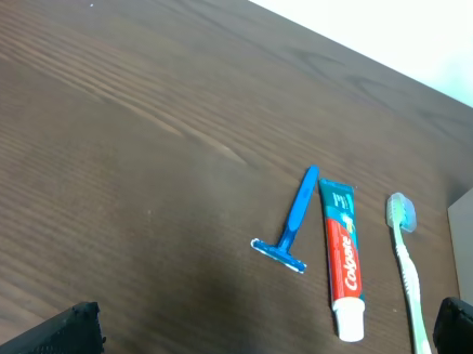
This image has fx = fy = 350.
Find the distance between the blue razor and the camera. Roughly is fine. -> 0.26 metres
How far left/right must the TCP travel to sit in line with the toothbrush? Roughly is fine. -> 0.13 metres right
Tell me whether the jaws would still fall short of the toothpaste tube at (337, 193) once pushed 0.5 metres along their axis. -> no
Estimate the distance between the camera and the toothbrush. Roughly is fine. -> 0.32 metres
Is the toothpaste tube located on the left relative to the gripper in this image? -> no
